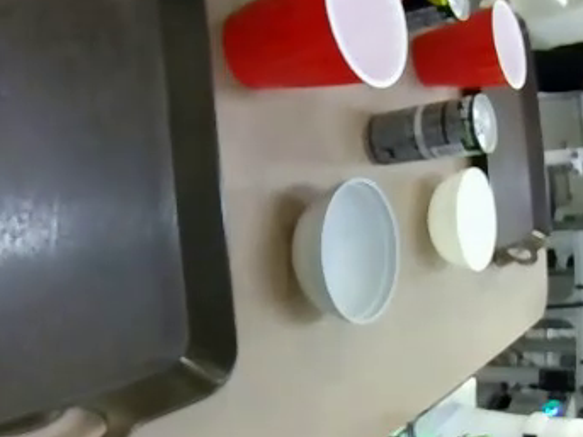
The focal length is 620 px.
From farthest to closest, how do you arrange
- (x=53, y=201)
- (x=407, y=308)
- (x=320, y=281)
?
(x=407, y=308), (x=320, y=281), (x=53, y=201)

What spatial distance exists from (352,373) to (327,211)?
0.166 m

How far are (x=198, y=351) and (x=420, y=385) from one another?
1.044 ft

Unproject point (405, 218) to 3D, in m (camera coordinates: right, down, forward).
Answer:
(0.114, 0.000, 0.612)

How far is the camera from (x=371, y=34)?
413mm

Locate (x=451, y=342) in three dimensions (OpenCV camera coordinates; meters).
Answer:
(0.186, 0.142, 0.689)

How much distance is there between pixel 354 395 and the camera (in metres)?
0.538

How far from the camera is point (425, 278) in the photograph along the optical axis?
2.104ft

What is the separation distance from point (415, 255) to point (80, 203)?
1.264 ft

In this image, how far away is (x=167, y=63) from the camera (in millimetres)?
385

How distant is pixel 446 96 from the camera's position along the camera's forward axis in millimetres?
670

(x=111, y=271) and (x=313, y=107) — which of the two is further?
(x=313, y=107)

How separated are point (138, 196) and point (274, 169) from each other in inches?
4.97

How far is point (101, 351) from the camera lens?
1.133 ft

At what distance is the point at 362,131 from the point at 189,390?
291 mm

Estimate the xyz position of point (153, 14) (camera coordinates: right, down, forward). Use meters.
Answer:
(-0.088, -0.133, 0.380)

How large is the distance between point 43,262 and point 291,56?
201 mm

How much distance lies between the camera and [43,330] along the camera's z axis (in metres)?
0.315

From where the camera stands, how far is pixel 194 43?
1.244 ft

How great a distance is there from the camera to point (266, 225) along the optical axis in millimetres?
454

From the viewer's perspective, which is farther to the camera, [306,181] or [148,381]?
[306,181]

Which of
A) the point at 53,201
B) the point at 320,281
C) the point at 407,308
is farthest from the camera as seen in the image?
the point at 407,308
